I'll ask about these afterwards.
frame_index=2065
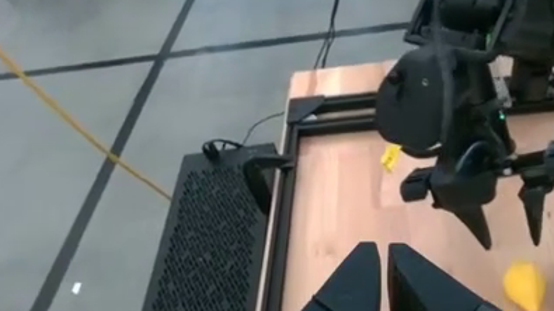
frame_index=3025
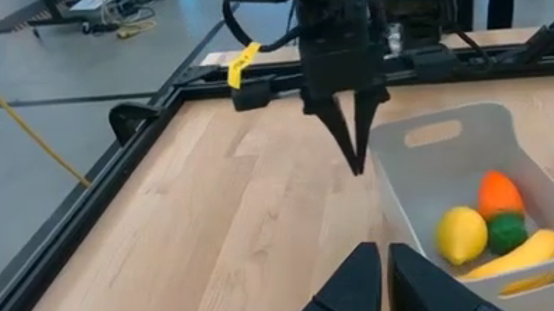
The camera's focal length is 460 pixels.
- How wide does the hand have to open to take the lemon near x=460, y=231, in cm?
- Approx. 4.4 centimeters.
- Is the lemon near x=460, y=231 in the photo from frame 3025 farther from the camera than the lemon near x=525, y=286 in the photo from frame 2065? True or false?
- False.
